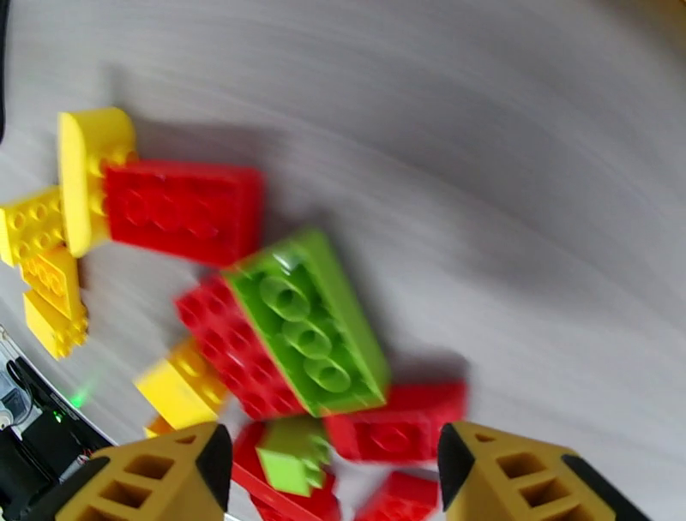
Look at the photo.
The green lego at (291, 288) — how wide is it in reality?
0.035 meters

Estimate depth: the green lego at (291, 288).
0.119 meters

